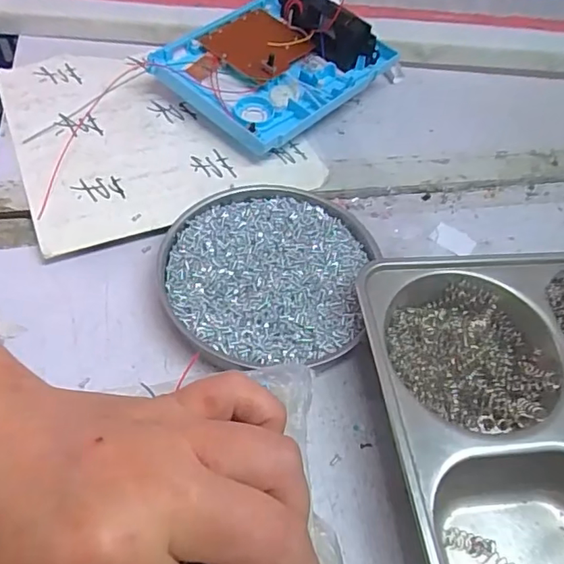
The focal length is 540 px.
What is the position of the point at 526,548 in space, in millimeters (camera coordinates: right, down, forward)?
(119, 129, 266)

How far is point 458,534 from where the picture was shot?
266 mm

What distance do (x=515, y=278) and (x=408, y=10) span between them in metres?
0.318

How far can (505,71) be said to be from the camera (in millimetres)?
507

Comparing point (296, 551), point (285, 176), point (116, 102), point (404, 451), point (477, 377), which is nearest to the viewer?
point (296, 551)

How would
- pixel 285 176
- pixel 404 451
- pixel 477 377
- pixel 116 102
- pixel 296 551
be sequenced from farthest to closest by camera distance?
pixel 116 102 → pixel 285 176 → pixel 477 377 → pixel 404 451 → pixel 296 551

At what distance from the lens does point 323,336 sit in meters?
0.311

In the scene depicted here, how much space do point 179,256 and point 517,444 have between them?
214 mm

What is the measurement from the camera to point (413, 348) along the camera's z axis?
1.012 feet

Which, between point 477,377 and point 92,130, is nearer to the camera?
point 477,377

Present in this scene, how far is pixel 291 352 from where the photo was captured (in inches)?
12.06

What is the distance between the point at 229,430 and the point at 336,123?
330mm

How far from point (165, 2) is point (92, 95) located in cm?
13.8

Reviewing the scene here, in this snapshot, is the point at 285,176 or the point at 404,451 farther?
the point at 285,176

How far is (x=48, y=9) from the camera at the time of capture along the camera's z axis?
1.576ft

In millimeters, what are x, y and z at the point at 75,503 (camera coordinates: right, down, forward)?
(-57, 61, 148)

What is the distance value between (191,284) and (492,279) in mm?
181

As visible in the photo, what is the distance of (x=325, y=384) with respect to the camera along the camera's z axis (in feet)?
1.030

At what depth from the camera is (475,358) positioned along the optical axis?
30.7 centimetres

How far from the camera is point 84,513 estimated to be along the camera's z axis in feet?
0.480

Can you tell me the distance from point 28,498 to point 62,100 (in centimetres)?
36.9

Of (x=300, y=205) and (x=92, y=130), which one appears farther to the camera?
(x=92, y=130)

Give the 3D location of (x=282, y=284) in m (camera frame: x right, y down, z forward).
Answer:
(0.000, 0.002, 0.335)
